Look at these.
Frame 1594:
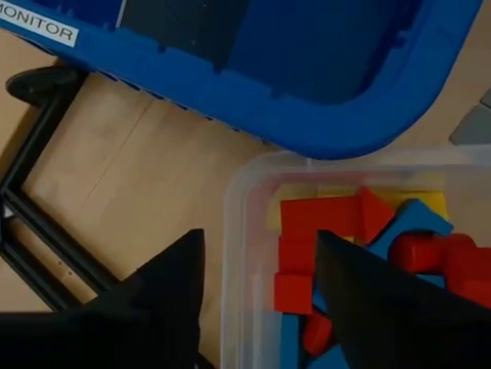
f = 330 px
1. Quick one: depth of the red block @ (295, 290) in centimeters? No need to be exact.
about 24 centimeters
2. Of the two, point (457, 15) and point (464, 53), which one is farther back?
point (464, 53)
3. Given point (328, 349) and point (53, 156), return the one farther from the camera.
point (53, 156)
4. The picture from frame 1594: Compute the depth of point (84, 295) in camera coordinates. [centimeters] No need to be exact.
about 39 centimeters
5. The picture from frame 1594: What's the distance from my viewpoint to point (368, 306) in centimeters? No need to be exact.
about 7 centimeters
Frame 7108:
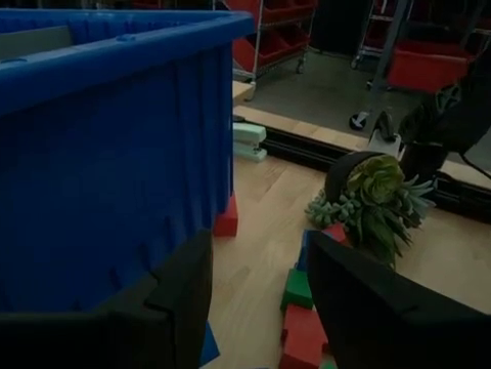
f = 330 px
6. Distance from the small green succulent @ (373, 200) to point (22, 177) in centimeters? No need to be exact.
about 35 centimeters
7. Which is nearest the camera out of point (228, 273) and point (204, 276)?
point (204, 276)
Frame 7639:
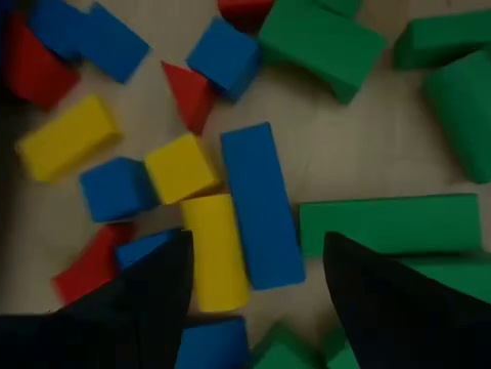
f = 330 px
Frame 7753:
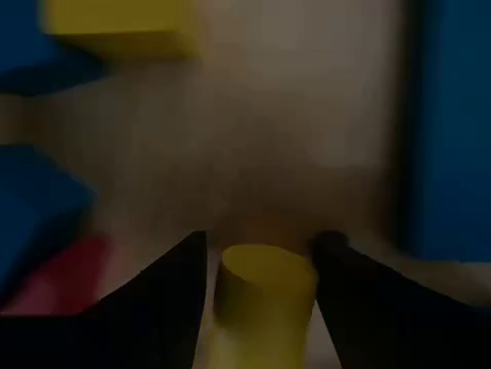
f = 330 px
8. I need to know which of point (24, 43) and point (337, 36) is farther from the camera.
point (337, 36)
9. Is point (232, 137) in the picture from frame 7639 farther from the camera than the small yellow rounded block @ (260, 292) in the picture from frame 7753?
yes
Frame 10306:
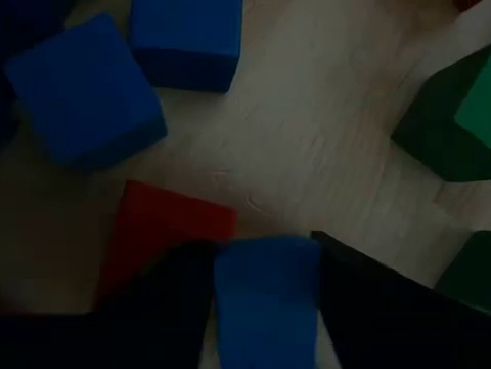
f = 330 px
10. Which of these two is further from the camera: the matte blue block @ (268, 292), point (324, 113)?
point (324, 113)
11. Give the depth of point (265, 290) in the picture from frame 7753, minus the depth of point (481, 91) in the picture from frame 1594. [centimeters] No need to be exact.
-22 centimeters
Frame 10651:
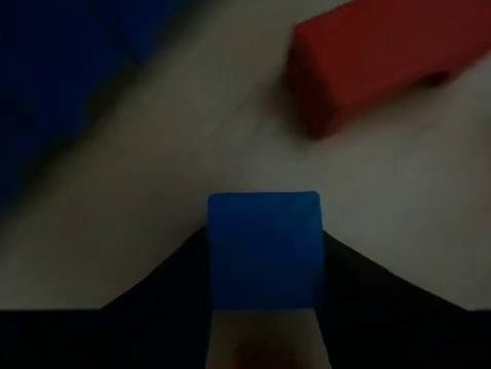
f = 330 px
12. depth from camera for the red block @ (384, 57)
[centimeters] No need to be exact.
about 10 centimeters
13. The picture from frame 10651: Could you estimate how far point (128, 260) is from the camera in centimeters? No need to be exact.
about 11 centimeters
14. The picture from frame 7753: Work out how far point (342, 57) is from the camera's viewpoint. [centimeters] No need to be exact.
about 10 centimeters
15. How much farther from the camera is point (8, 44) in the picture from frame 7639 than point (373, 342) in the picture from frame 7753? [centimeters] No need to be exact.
12 centimeters
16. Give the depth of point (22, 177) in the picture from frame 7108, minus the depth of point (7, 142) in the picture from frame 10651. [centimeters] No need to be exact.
5 centimeters
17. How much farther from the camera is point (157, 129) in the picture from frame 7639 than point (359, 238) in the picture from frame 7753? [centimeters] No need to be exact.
10 centimeters
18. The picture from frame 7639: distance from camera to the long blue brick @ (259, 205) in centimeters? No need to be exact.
about 18 centimeters
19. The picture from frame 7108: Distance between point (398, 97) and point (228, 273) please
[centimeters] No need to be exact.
about 312 centimeters
